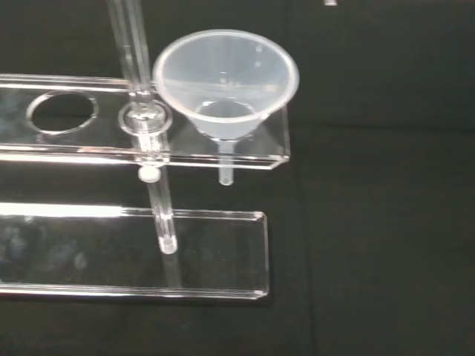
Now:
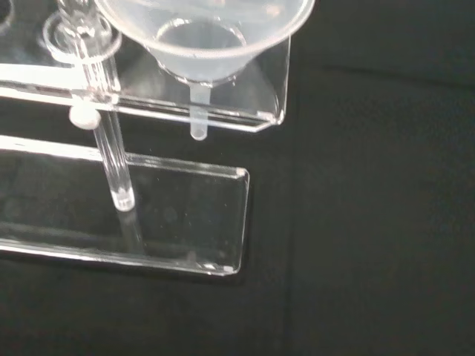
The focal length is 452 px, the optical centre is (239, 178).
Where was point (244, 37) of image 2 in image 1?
[253, 107]
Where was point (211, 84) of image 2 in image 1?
[234, 141]
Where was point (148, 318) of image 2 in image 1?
[197, 338]
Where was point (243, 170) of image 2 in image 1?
[260, 213]
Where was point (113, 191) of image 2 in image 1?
[160, 237]
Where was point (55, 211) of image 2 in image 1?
[113, 260]
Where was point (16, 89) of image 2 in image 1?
[105, 157]
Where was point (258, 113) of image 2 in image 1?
[270, 156]
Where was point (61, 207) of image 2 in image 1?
[118, 256]
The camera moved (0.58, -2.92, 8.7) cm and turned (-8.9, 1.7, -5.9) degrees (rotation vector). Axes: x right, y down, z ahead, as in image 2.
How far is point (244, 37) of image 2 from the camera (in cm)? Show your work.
In image 1: (253, 107)
Lens distortion: small
With the camera's turn undone = (253, 107) rotated by (8.9, -1.7, 5.9) degrees = (251, 34)
Disparity in x = 251 - 244 = 7 px, too small to triangulate
Depth by eye: about 21.7 cm
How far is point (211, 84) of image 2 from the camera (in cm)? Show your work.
In image 1: (234, 141)
Lens distortion: small
With the camera's turn undone = (234, 141) rotated by (8.9, -1.7, 5.9) degrees = (228, 68)
Disparity in x = 228 - 211 = 17 px
Pixels from centre = 228 - 239 = -11 px
Depth = (focal length * move right - pixels from centre * move ahead) / disparity = (452 * 0.58 - (-11) * 8.7) / 17 = (262.16 - (-95.7)) / 17 = 357.86 / 17 = 21.1 cm
